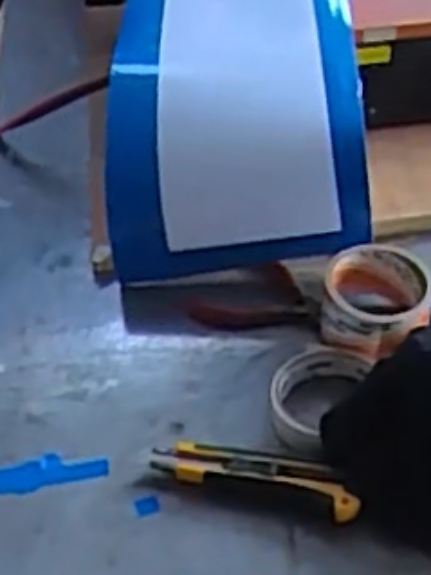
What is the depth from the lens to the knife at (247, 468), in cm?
75.3
